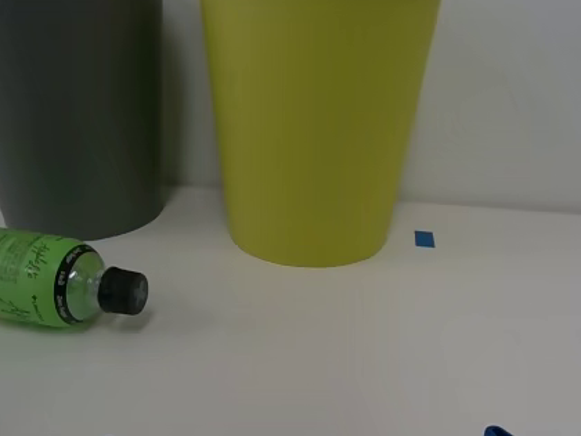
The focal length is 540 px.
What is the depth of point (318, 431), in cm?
31.3
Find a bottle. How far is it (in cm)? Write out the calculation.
Location: (10, 276)
Edge pixels: (50, 326), (63, 237)
Size in pixels = √((63 − 50)² + (326 − 237)²) = 90 px
Physical size ≈ 6.1 cm
Distance = focal length × physical size / size in pixels = 540 × 6.1 / 90 = 36.6 cm
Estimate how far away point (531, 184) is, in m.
0.61
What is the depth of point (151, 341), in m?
0.38
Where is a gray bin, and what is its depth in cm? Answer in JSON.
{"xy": [65, 90], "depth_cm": 43.3}
